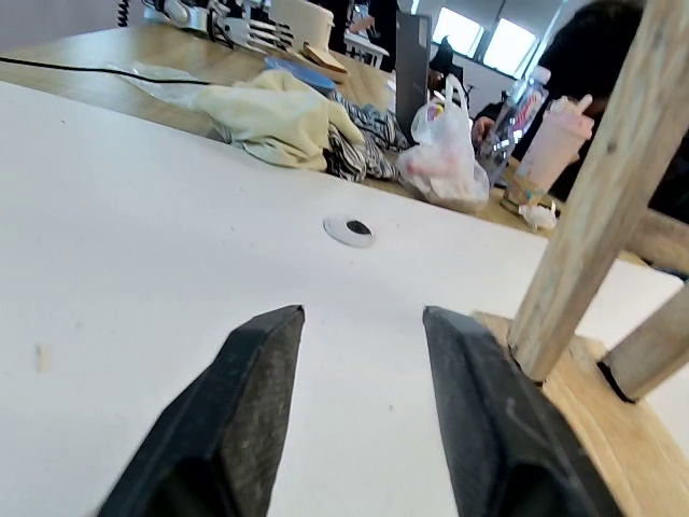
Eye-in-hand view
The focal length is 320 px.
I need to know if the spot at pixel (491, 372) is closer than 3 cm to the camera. no
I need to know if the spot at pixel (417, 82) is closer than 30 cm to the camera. no
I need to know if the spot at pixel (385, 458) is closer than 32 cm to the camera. yes
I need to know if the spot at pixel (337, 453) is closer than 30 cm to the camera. yes
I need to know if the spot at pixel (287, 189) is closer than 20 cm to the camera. no
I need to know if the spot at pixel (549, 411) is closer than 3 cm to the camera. no
